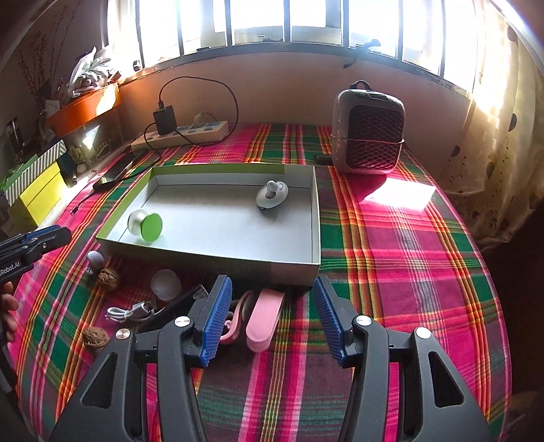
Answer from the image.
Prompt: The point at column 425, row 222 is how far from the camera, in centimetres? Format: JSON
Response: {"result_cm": 22.7}

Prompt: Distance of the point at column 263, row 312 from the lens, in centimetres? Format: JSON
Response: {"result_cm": 13.9}

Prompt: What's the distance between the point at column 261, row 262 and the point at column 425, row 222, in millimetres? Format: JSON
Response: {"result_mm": 229}

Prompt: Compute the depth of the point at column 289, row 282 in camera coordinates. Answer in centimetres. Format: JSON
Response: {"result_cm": 17.5}

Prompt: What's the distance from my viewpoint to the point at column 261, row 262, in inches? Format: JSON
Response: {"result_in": 6.2}

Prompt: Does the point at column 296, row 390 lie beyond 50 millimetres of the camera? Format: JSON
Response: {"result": true}

